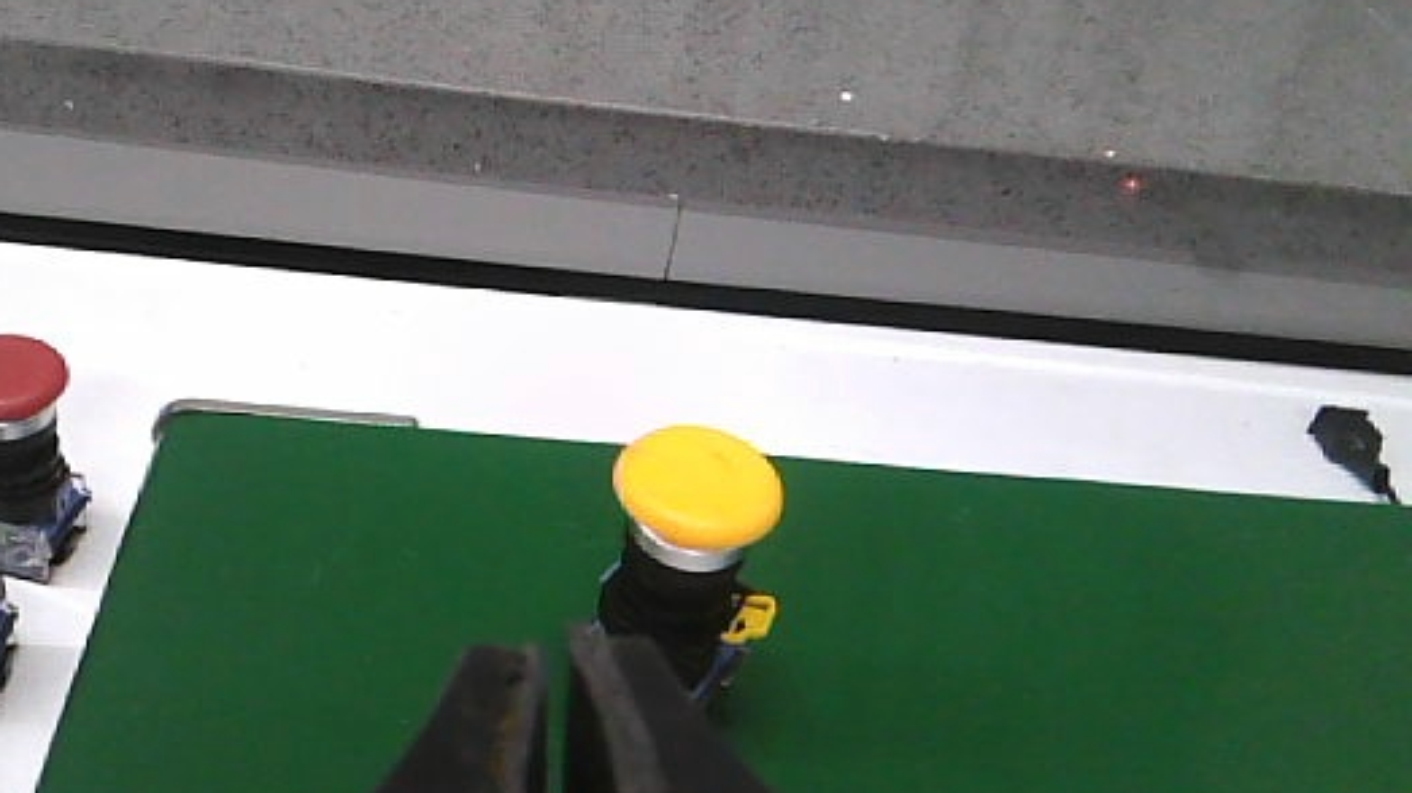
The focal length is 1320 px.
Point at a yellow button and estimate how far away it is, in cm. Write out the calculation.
Position in the image: (695, 484)
Edges: (616, 488), (781, 488)
Apparent size = 781 - 616 = 165 px
Actual size ≈ 3.7 cm
Distance = focal length * actual size / apparent size = 1320 * 3.7 / 165 = 29.6 cm
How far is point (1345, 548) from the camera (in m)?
0.42
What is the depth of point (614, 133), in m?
0.55
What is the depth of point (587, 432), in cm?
52.9
